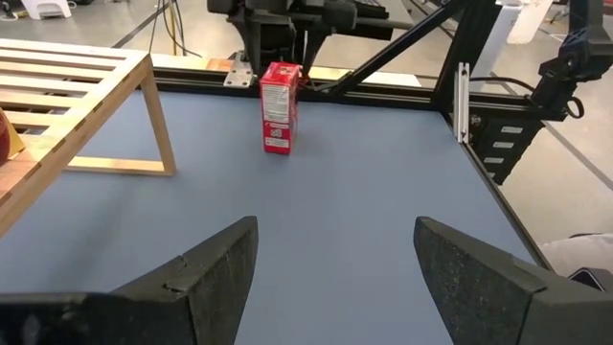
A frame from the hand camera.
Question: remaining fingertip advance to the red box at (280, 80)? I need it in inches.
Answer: 13.0

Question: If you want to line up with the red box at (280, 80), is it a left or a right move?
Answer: left

